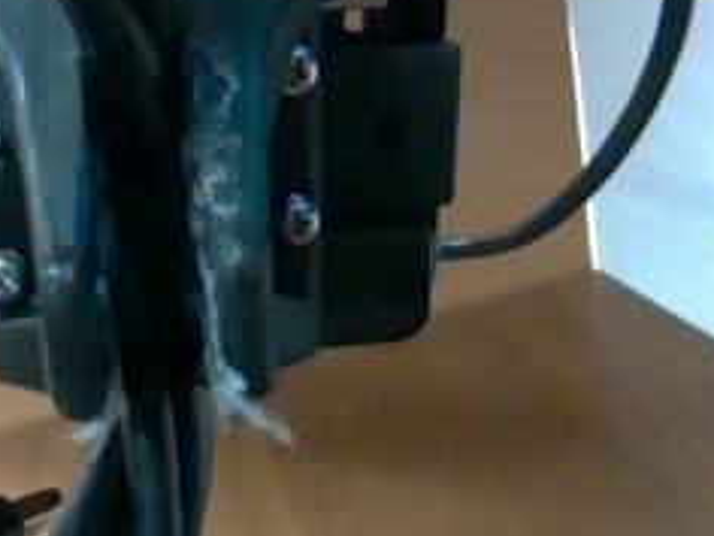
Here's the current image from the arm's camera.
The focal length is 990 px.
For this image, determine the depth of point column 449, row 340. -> around 104.7 cm
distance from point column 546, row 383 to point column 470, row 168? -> around 26.4 cm
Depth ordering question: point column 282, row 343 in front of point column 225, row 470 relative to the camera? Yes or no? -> yes
